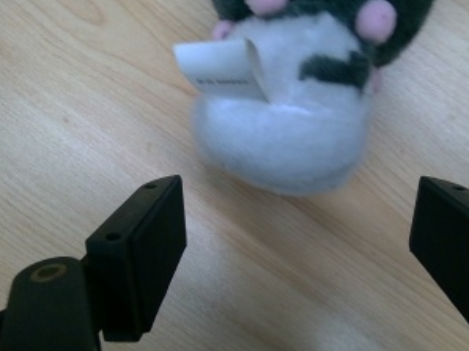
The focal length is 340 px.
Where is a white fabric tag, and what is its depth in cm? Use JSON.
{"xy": [217, 63], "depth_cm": 7.1}
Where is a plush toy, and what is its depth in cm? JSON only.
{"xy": [285, 142], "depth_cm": 8.3}
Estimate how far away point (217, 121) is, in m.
0.084
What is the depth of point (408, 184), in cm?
13.4
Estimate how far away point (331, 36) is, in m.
0.084
